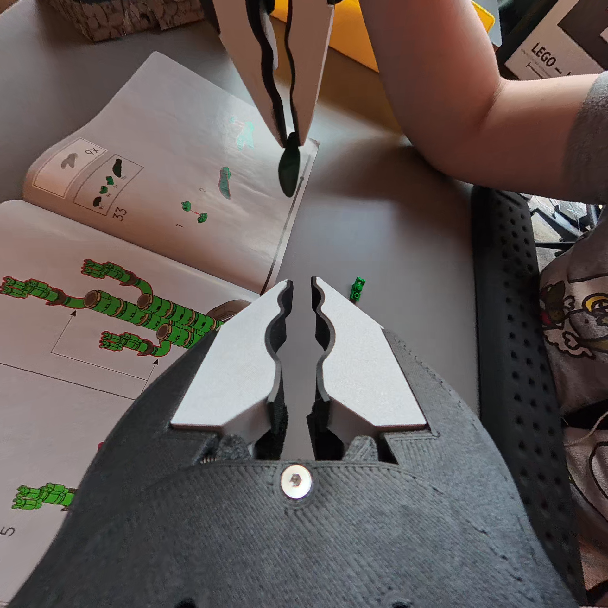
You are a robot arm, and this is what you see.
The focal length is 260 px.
camera depth of the spot at column 135, row 75 (inches) = 9
the spot at column 505, row 56 observed depth (inches) = 18
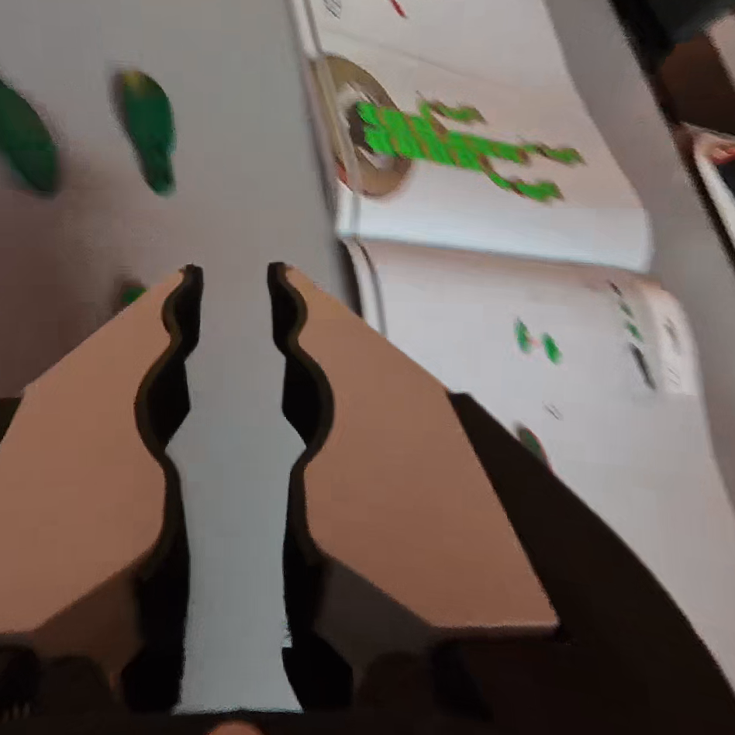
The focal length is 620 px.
camera depth of the spot at column 640, row 248 (inches) = 13
the spot at column 473, row 571 observed depth (inches) = 3
